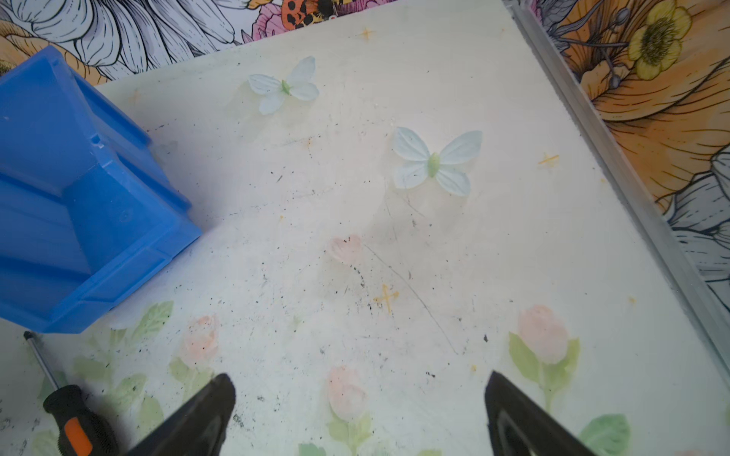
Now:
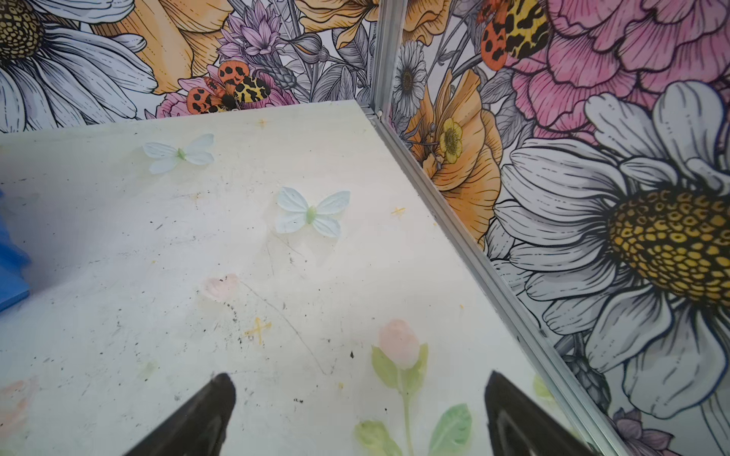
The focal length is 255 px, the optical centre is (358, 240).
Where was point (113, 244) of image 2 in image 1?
[245, 196]
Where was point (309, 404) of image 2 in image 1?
[442, 379]
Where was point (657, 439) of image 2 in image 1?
out of view
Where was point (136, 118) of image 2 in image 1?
[235, 42]
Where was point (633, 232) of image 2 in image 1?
out of view
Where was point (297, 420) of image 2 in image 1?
[430, 392]
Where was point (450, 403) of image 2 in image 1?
[603, 410]
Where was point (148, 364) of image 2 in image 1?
[294, 317]
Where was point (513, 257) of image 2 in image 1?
[723, 234]
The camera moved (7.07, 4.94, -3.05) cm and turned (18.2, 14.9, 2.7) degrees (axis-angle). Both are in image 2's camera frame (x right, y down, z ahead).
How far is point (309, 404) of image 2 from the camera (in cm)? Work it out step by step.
Same point in image 1: (442, 379)
Lens distortion: small, but non-square pixels can throw off triangulation
Depth: about 22.9 cm
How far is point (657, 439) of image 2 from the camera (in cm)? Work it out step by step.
Same point in image 1: out of view, so can't triangulate
Depth: about 24.8 cm
